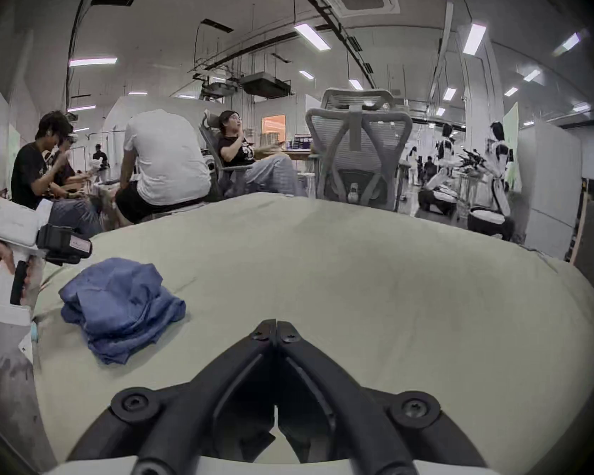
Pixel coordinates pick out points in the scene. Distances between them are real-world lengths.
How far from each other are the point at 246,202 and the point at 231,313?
73.1 centimetres

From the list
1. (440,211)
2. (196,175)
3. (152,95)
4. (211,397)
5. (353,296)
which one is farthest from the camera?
(152,95)

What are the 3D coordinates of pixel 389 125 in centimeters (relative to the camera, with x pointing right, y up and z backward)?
(41.4, 48.3, -74.1)

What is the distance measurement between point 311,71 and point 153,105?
5.38 metres

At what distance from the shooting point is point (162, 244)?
1.537ft

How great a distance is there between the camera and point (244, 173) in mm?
1370

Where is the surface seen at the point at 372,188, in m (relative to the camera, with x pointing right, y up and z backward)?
(0.388, 0.247, -0.969)

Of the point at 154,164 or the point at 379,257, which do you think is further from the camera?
the point at 154,164

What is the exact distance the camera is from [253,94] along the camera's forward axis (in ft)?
18.87

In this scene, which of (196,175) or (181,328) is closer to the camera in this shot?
(181,328)

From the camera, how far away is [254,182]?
1407 mm

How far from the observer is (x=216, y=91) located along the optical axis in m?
5.22

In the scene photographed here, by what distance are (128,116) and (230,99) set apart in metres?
3.65

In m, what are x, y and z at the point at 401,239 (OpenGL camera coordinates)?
(0.315, -0.008, -0.562)

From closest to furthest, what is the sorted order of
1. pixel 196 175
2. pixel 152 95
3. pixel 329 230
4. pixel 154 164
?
pixel 329 230 → pixel 154 164 → pixel 196 175 → pixel 152 95

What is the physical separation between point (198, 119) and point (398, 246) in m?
7.52

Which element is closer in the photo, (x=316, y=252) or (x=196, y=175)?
(x=316, y=252)

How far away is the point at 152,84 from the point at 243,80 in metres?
3.01

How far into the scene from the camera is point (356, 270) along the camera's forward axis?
401mm

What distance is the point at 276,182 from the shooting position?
4.749 feet

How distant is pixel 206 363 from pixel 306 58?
7.94 meters

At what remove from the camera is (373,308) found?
29.4cm

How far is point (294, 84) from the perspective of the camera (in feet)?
19.21
